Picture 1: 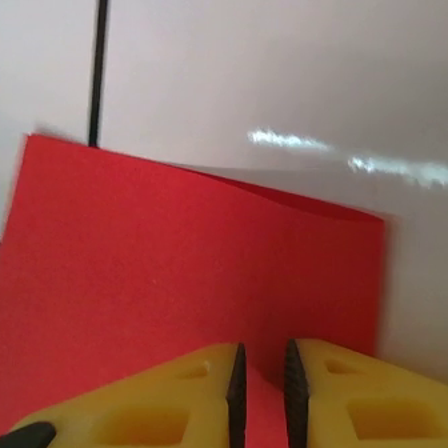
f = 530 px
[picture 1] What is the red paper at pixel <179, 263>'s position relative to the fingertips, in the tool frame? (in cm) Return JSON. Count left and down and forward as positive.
{"left_cm": 1.8, "down_cm": -0.9, "forward_cm": 1.9}
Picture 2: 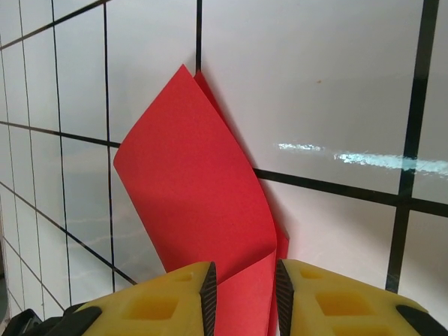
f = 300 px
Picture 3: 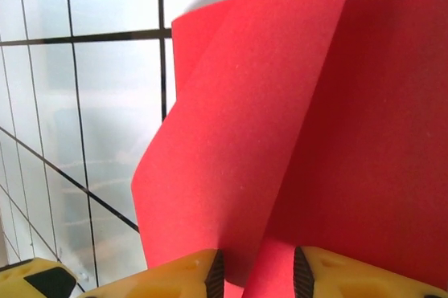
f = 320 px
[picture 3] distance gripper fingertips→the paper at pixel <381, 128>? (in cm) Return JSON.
{"result_cm": 5.2}
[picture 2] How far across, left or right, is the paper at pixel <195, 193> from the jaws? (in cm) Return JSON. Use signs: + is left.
{"left_cm": 2.6}
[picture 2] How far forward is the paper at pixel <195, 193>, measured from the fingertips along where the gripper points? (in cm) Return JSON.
{"result_cm": 6.6}
